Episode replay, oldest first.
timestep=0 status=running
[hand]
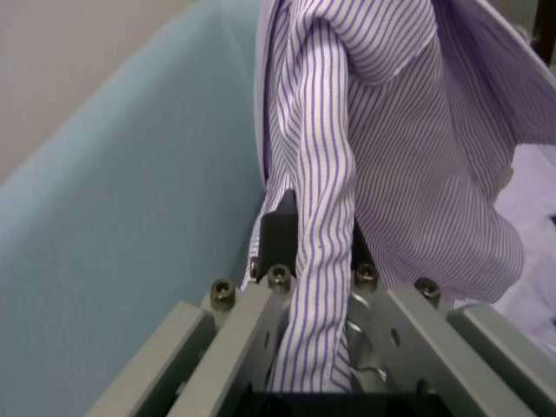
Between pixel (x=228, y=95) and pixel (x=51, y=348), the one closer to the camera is pixel (x=51, y=348).
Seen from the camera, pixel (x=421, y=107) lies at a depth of 15.4 centimeters.
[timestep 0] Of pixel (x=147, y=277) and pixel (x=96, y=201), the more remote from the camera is pixel (x=147, y=277).
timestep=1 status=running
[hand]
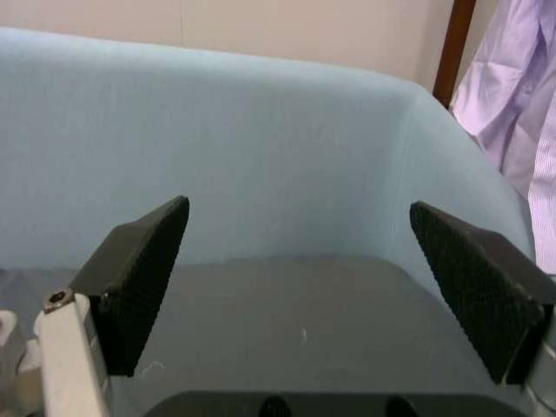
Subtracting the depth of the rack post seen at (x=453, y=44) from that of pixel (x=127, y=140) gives -12.1 centimeters.
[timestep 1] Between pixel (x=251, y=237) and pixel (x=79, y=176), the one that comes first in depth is pixel (x=79, y=176).
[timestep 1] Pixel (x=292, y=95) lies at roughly 64.6 centimeters from the camera.
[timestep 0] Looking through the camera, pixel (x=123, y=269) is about 43.8 centimeters away.
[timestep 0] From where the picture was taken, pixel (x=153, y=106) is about 49.6 centimeters away.
